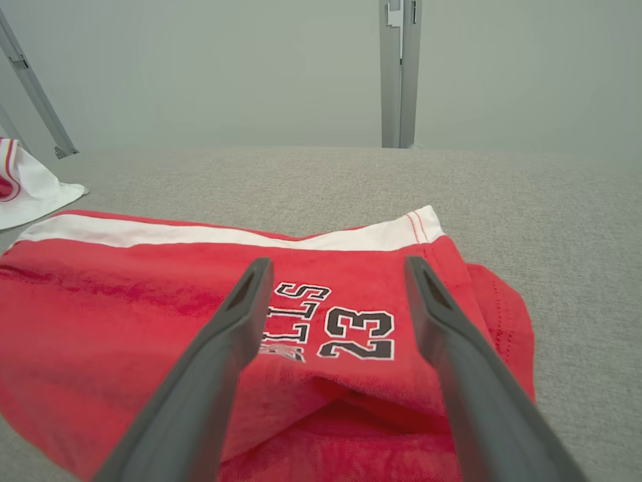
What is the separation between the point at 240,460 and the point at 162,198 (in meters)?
0.29

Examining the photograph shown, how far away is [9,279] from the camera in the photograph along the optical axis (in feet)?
0.68

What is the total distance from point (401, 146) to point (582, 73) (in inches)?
13.15

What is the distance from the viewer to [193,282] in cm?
18.4

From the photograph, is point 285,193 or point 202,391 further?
point 285,193

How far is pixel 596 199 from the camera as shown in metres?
0.27

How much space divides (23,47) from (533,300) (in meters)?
1.28

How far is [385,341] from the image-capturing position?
14.4cm

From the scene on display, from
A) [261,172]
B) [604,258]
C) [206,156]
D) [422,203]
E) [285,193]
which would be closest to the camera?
[604,258]

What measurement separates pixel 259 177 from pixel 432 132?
1.551 ft

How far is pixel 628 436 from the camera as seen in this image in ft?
0.44

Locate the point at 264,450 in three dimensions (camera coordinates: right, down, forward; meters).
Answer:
(-0.022, 0.082, 0.128)

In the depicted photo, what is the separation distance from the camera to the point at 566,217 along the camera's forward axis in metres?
0.25

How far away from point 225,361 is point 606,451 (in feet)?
0.54

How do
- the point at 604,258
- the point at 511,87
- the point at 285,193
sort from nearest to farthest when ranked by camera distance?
the point at 604,258
the point at 285,193
the point at 511,87

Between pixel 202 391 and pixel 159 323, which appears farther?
pixel 159 323

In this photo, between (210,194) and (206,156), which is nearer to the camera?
(210,194)

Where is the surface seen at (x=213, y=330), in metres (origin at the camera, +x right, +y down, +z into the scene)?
(-0.025, 0.021, 0.079)

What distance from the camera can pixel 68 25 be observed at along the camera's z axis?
781 mm

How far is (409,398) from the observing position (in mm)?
120

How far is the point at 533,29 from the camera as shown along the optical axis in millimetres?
531

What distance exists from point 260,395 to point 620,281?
0.22 meters

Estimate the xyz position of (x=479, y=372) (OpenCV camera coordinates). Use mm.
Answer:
(33, 27, 67)
